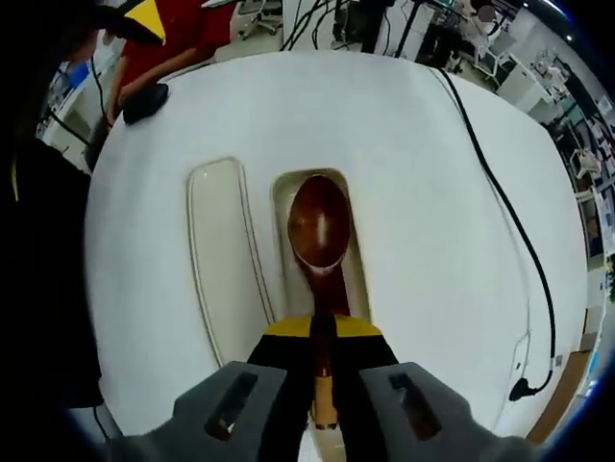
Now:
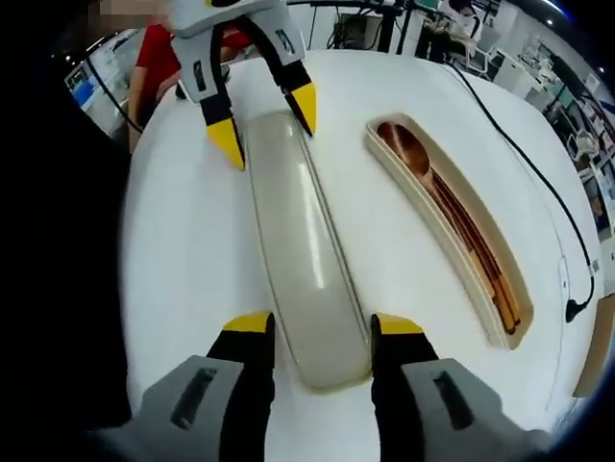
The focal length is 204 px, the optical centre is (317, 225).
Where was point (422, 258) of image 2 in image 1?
hidden
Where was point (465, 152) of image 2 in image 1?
[413, 215]
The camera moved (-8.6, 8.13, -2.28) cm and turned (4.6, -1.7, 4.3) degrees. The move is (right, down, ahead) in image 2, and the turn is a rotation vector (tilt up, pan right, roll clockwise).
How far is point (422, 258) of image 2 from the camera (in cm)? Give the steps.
In image 1: hidden, so can't triangulate
Estimated depth ≈ 13.6 cm
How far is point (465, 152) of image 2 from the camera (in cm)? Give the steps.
In image 1: (413, 215)
Lens distortion: too large to triangulate
Estimated depth ≈ 17.7 cm
